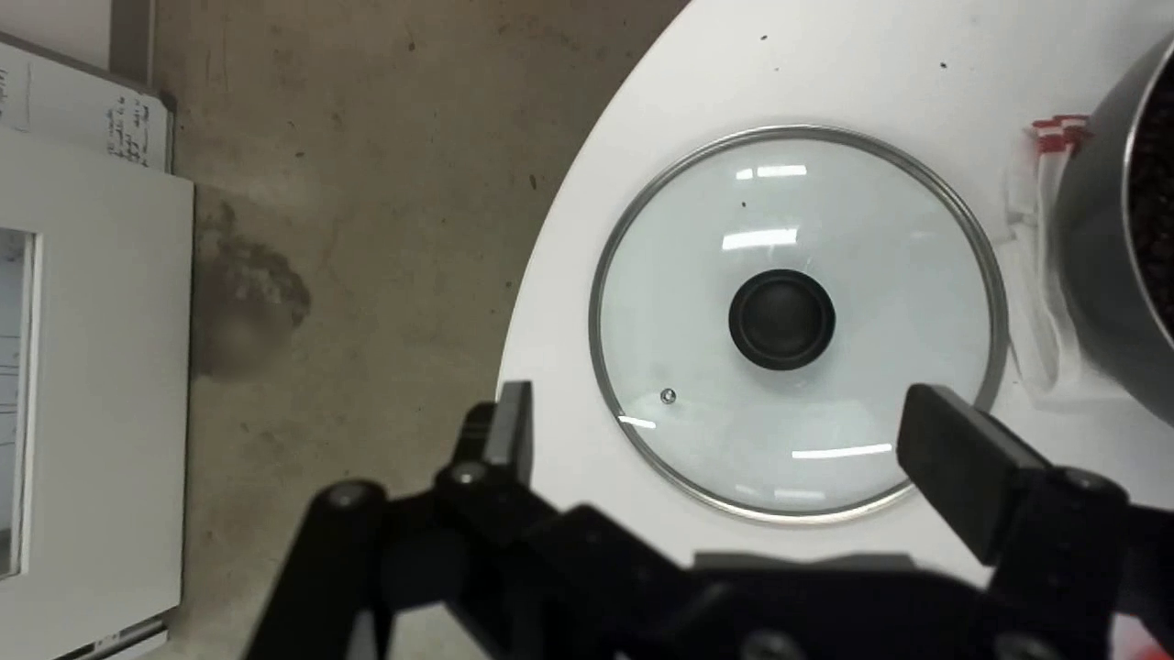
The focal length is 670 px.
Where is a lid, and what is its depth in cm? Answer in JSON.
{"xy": [852, 338], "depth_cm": 41.9}
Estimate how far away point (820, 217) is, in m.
0.43
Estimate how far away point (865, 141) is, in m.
0.42
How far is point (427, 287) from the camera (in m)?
1.37
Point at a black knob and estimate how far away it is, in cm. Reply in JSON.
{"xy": [780, 321], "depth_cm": 38.3}
